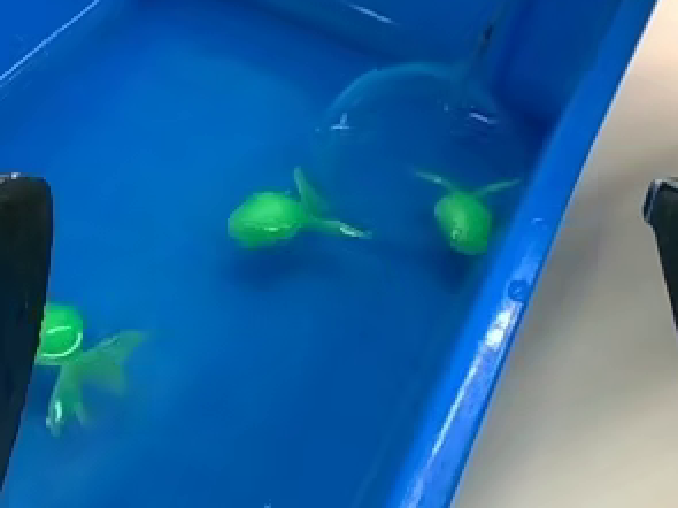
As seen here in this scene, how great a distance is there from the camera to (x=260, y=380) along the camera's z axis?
244 millimetres

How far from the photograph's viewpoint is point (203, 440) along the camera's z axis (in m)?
0.226

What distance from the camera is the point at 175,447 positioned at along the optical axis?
0.733 feet

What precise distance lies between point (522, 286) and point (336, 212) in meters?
0.107

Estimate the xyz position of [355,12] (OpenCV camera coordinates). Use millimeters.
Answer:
(5, -92, 344)

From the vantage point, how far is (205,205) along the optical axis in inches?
11.39

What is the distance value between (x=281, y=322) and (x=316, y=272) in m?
0.024

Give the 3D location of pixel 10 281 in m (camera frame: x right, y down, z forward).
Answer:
(-0.030, 0.002, 0.081)

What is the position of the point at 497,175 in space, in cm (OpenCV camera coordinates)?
(5.6, -2.8, 32.4)

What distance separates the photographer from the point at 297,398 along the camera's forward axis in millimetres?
242

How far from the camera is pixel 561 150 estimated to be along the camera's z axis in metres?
0.238

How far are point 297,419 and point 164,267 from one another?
63 millimetres

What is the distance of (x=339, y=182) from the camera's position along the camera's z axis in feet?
1.018

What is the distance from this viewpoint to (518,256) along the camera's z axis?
20.8 centimetres

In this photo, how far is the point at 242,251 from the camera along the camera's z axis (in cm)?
27.6

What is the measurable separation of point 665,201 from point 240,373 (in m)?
0.162
